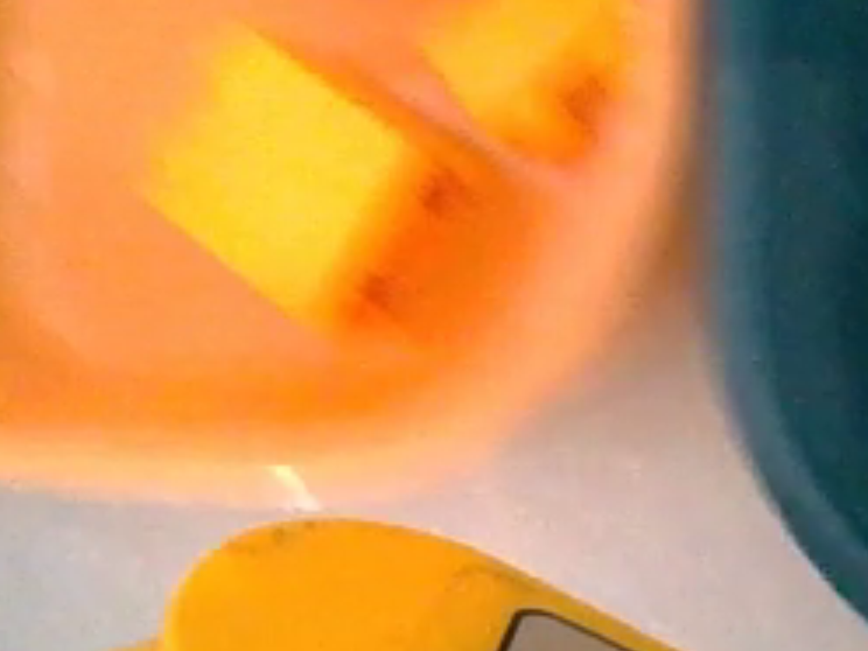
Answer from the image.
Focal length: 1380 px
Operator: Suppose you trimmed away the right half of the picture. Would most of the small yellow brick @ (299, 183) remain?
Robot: Yes
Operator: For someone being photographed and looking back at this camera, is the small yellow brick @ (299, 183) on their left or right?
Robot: Right
